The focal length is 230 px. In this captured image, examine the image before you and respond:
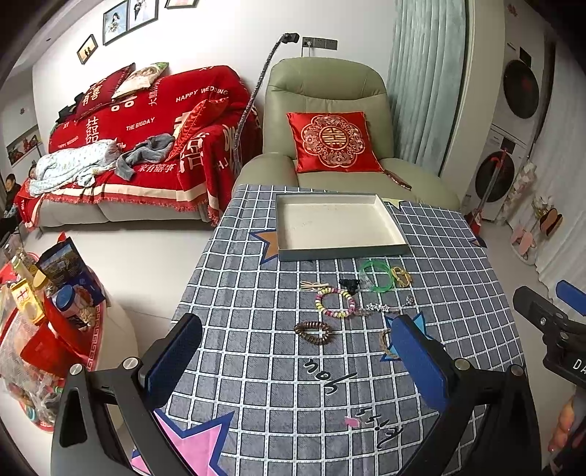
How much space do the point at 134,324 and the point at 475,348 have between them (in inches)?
51.00

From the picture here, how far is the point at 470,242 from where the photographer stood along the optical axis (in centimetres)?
53.1

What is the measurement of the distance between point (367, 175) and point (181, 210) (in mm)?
918

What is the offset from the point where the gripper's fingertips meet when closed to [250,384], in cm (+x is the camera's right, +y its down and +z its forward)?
(-6.7, 16.6, 16.1)

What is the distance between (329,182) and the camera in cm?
91.1

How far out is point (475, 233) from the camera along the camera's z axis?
4.638 ft

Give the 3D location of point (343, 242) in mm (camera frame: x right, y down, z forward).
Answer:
(109, -18, 507)

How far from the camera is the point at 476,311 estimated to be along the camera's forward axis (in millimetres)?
374

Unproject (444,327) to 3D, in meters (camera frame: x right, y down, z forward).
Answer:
(0.292, 0.152, 0.355)

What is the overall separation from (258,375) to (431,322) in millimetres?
331

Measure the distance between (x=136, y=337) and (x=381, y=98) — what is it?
1.869 meters

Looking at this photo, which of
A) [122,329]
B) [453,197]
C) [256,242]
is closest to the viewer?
[256,242]

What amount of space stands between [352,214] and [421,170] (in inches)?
28.37

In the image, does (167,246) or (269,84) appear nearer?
(269,84)

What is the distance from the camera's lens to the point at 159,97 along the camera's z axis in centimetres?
115.6

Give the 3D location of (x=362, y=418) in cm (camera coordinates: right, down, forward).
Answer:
(9.7, 24.7, 25.4)

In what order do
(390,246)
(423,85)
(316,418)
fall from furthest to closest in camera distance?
(423,85)
(390,246)
(316,418)

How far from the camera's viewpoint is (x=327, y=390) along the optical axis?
288mm

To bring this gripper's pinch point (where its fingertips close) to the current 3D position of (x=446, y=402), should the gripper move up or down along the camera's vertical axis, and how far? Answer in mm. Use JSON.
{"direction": "down", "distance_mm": 18}

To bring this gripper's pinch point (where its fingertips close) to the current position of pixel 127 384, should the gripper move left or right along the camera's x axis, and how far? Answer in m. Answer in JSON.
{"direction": "left", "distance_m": 0.060}

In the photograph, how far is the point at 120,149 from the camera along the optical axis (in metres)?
1.291

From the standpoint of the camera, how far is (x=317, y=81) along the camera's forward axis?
1012 mm

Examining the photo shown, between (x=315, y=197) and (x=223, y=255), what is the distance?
292mm

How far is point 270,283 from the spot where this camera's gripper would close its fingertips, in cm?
30.0

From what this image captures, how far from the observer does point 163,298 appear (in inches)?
39.13

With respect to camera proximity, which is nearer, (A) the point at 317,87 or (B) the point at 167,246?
(A) the point at 317,87

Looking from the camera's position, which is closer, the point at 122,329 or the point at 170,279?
the point at 122,329
